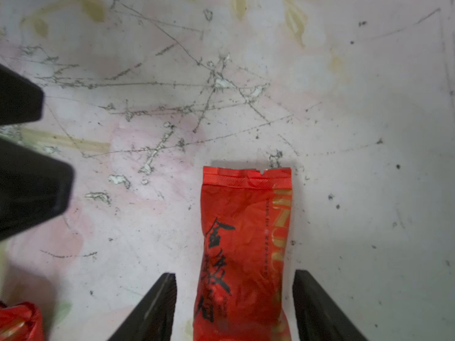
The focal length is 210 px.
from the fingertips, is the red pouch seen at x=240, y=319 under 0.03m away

Yep

